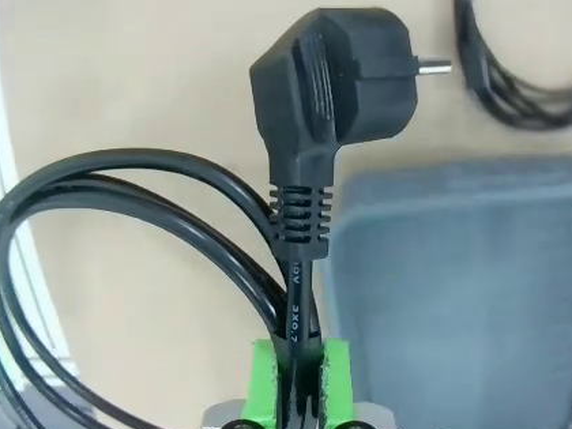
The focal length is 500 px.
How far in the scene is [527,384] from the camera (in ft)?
1.239

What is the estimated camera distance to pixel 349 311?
397 mm

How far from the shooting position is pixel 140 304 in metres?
0.422

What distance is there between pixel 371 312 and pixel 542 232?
5.94 inches

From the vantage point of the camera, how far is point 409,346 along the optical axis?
0.392m

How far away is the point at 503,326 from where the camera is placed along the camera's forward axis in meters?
0.364

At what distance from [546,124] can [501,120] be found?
0.109 feet

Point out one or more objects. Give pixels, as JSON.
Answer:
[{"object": "held cable", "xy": [297, 228]}]

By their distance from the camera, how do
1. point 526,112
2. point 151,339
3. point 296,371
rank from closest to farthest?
point 296,371
point 526,112
point 151,339

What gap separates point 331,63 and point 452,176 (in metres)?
0.211

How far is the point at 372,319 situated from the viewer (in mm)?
394

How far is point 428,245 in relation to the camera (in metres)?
0.365

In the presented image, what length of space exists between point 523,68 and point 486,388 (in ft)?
0.870

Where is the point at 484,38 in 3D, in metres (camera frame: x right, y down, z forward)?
(0.135, -0.124, 0.312)

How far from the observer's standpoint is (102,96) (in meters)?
0.387

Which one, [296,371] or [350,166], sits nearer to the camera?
[296,371]

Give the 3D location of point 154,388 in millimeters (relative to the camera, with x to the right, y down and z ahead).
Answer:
(-130, 166, 449)

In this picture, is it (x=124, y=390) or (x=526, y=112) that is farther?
(x=124, y=390)
